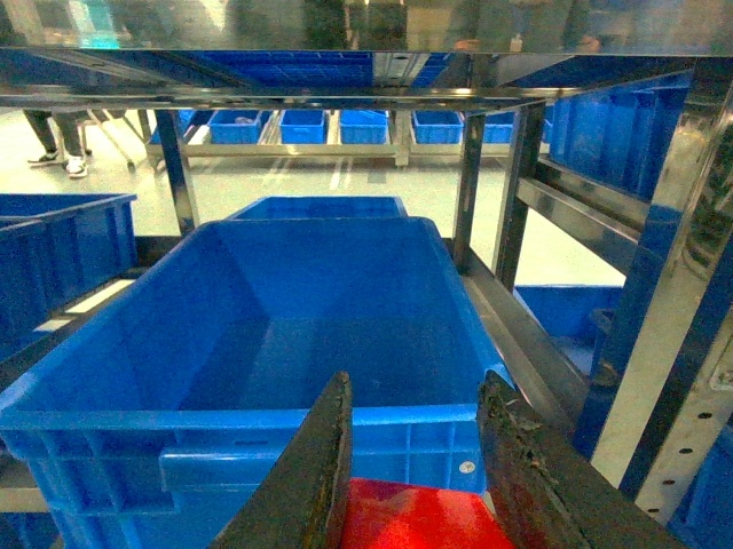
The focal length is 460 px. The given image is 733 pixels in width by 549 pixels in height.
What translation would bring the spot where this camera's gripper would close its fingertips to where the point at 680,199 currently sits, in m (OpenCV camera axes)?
(0.201, -0.082, 0.210)

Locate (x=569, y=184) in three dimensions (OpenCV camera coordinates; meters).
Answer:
(0.372, -0.193, 0.865)

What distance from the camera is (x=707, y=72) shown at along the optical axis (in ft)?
0.932

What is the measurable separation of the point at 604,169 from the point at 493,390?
87.0 cm

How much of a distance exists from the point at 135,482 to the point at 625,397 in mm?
373

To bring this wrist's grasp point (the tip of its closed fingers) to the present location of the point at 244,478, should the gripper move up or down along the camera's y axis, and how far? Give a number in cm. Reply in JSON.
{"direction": "down", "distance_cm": 9.2}

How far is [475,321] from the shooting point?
0.378 meters

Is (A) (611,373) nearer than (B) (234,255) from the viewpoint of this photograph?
Yes

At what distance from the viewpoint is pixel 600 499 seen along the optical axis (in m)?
0.066

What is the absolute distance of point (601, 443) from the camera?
41.0 cm

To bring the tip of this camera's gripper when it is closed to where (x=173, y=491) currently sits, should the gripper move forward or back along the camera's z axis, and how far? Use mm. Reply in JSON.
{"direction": "forward", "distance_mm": 176}

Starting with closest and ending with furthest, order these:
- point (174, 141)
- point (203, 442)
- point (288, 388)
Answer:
point (203, 442) → point (288, 388) → point (174, 141)

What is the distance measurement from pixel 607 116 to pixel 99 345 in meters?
0.865

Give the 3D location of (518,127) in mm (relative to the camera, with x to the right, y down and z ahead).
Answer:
(299, -328, 942)

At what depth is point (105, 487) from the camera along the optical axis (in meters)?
0.286

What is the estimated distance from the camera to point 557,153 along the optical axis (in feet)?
3.350

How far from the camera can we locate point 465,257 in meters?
1.070

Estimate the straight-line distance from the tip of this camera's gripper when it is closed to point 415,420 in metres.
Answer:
0.173

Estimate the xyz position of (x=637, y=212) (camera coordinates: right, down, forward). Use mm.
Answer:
(370, -104, 639)

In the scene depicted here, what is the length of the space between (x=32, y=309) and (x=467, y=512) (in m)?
0.886

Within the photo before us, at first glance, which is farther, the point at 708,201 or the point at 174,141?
the point at 174,141

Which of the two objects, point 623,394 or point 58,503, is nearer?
point 58,503

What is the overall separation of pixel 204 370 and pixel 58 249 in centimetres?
45.3

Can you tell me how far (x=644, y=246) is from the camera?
0.346 m

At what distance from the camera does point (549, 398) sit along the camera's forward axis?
0.590 meters

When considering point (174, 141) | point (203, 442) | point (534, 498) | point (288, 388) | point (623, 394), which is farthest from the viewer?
point (174, 141)
